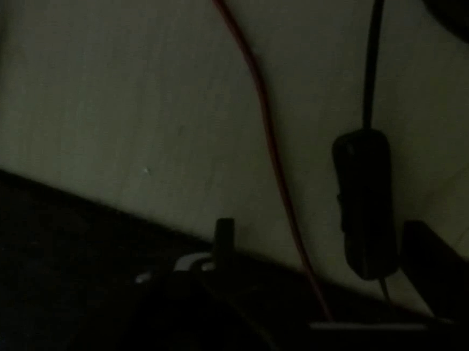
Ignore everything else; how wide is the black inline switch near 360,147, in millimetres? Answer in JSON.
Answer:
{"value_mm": 19}
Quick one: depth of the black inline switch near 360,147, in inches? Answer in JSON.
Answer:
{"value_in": 5.5}
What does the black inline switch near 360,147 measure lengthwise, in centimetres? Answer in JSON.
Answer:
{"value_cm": 6.0}
